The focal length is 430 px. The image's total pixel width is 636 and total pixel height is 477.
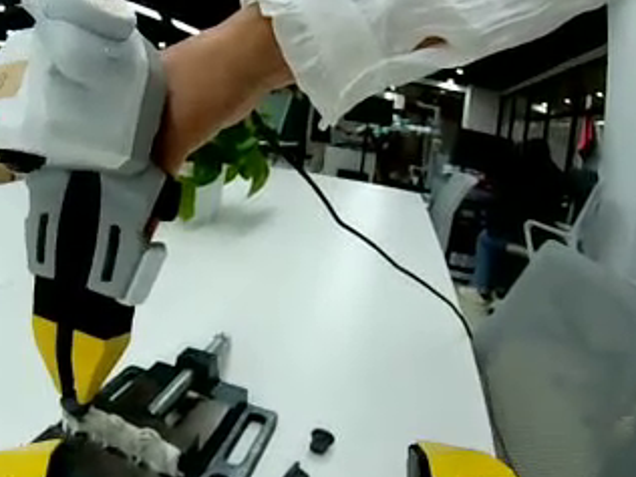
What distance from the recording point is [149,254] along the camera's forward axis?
0.596 feet

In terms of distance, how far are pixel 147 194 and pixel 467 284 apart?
310.2 centimetres

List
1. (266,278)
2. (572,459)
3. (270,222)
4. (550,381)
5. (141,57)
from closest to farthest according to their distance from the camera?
1. (141,57)
2. (572,459)
3. (550,381)
4. (266,278)
5. (270,222)

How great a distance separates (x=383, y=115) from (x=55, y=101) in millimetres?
4683

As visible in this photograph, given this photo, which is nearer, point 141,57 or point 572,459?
point 141,57

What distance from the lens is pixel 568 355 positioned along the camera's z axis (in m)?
0.347

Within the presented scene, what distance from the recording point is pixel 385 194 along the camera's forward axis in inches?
66.18

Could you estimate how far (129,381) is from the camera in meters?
0.311

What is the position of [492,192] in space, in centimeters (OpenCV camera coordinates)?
(124.5, -33.6, 283.3)

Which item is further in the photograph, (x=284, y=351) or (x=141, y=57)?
(x=284, y=351)

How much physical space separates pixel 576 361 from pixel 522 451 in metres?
0.097

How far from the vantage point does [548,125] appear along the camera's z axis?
4419mm

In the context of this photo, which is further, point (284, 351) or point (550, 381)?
point (284, 351)

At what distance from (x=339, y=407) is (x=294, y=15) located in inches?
11.67

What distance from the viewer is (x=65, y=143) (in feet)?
0.428

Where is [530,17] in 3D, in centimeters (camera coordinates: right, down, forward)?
(11.9, -11.7, 18.5)

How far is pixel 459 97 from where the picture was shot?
233.86 inches

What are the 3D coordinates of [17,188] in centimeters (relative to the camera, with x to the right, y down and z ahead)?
(-82.4, -15.8, 96.2)

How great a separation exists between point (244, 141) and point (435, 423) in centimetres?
61.7

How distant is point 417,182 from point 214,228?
417.8 centimetres

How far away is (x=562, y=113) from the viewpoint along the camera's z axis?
13.440ft

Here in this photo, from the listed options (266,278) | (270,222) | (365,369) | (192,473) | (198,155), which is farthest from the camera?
(270,222)

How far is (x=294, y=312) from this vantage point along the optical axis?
1.682 ft
